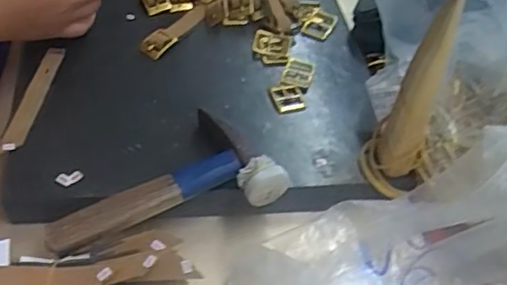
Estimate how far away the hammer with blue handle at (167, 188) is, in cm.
42.5
